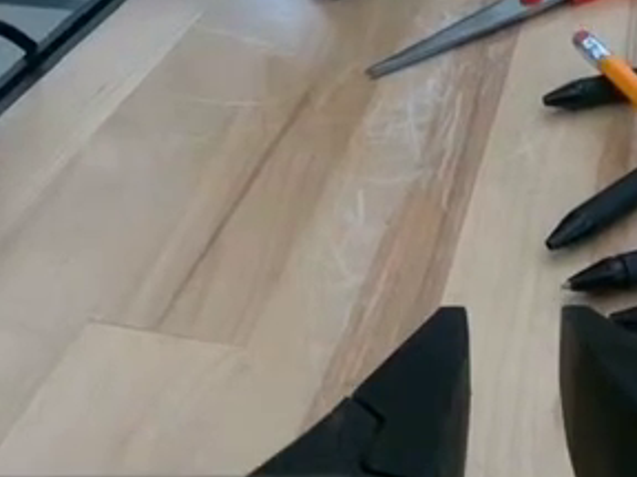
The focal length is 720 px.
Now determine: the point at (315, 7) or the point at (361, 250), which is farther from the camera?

point at (315, 7)

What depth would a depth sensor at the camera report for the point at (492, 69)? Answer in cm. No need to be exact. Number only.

26

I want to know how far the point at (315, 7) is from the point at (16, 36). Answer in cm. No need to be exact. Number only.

12

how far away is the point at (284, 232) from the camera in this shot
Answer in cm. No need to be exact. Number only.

22

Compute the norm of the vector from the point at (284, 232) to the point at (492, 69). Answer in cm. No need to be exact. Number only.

11

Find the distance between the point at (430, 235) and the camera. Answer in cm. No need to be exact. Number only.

21

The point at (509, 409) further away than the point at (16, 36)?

no

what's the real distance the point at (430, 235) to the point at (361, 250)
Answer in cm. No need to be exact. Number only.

2

